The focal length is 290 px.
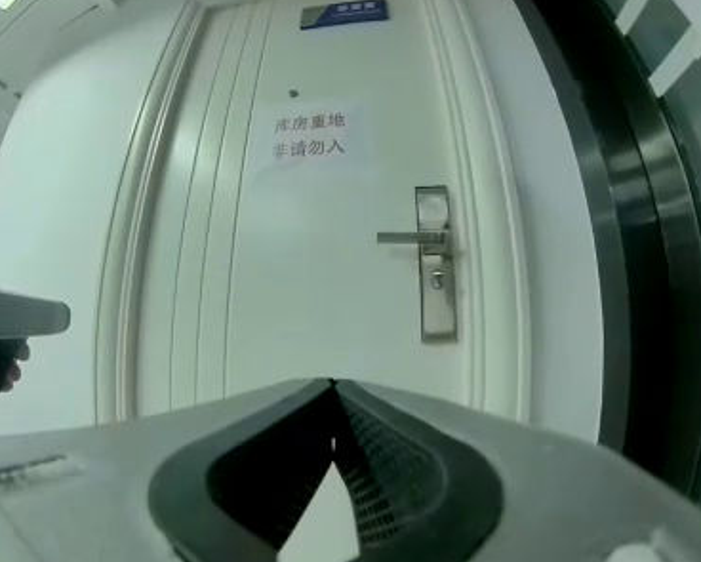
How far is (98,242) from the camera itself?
0.67m

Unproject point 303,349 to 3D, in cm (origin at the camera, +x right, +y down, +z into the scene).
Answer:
(-9.8, 14.7, 60.9)

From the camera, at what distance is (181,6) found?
73.8 cm

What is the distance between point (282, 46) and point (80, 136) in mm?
867

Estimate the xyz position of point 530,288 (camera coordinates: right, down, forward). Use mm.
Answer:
(345, 24, 512)

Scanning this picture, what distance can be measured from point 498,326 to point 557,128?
0.47 metres

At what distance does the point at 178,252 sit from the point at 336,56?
2.307ft

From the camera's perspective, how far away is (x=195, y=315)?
652 mm

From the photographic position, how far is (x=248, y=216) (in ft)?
2.14

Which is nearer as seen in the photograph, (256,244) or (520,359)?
(520,359)

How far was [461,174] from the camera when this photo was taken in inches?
22.18

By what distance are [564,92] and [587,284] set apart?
442 mm

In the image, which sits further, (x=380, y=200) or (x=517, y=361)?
(x=380, y=200)

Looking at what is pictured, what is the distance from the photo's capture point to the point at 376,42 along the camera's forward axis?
64.3cm

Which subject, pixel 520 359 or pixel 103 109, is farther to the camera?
pixel 103 109

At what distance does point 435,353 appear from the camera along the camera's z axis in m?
0.57

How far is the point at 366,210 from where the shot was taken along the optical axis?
0.61 metres

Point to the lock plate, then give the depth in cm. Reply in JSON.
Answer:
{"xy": [435, 240], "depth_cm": 57.6}
